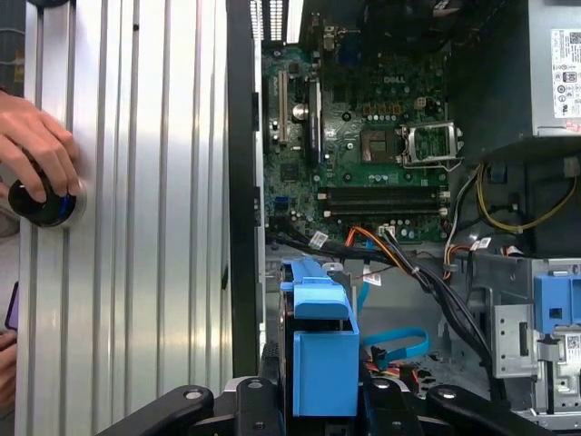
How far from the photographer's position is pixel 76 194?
1.400 ft

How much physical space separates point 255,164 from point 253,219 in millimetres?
44

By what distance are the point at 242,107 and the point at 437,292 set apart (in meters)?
0.267

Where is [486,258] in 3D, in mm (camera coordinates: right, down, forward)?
(198, 36, 358)

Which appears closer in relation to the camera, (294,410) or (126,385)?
(294,410)

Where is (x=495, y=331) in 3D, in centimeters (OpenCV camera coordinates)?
(17.3, 9.2, 29.9)

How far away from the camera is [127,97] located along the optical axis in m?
0.456

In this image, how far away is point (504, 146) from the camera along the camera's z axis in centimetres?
34.5

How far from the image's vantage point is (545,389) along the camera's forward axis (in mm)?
301

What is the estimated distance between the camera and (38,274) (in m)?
0.445

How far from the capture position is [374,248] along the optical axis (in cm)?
40.3

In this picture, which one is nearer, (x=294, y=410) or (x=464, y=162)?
(x=294, y=410)

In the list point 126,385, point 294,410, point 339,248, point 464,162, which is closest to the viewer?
point 294,410

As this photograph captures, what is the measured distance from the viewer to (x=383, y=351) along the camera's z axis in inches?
10.62

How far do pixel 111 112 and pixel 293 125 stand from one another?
0.766ft

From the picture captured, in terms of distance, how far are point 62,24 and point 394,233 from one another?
494 mm

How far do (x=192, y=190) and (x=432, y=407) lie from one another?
15.66 inches

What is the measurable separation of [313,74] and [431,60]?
0.557ft

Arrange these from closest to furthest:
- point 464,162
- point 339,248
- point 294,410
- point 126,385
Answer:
1. point 294,410
2. point 339,248
3. point 464,162
4. point 126,385

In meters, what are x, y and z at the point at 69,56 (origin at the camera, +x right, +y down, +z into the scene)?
(-0.281, -0.212, 0.457)

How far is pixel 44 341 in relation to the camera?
44.4 cm

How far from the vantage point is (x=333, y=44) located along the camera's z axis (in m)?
0.426

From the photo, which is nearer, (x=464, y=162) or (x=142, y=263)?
(x=464, y=162)
